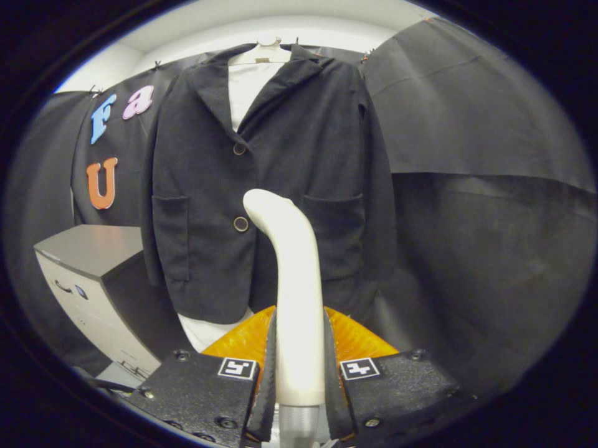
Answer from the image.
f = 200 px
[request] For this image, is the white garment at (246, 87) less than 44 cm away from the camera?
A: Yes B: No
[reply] A
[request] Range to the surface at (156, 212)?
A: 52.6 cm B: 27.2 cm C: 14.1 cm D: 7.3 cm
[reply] B
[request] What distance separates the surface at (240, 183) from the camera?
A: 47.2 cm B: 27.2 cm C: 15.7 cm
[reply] B
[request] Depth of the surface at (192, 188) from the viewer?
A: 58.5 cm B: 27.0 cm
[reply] B
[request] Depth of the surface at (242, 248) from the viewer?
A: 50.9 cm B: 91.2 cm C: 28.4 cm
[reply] C
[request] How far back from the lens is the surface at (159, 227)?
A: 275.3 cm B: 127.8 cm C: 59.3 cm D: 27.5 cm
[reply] D
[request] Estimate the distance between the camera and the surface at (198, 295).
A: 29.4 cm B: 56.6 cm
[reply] A
